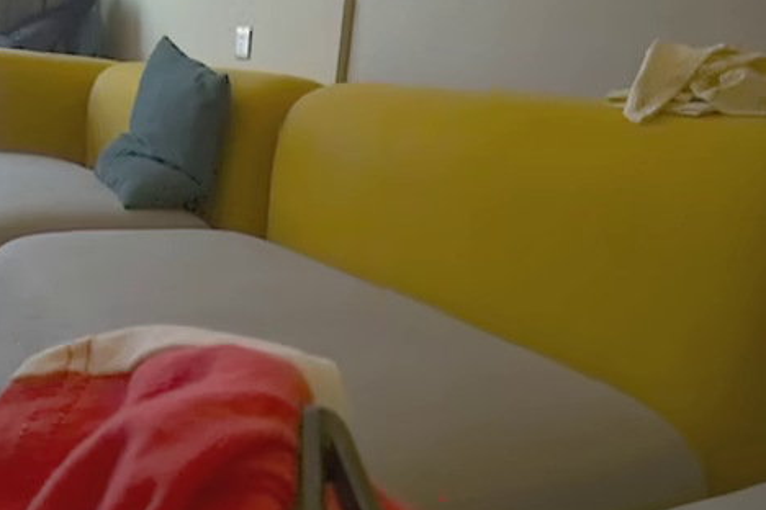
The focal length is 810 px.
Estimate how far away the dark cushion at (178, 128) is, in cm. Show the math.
Actual size ≈ 32.8 cm
Endpoints: (140, 206), (209, 68)
Size in pixels = √((209 - 140)² + (206 - 68)²) = 154 px
Depth = focal length · actual size / size in pixels = 810 · 32.8 / 154 = 172.5 cm
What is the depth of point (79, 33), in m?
3.178
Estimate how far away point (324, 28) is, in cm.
202.8
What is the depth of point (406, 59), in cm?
169.9
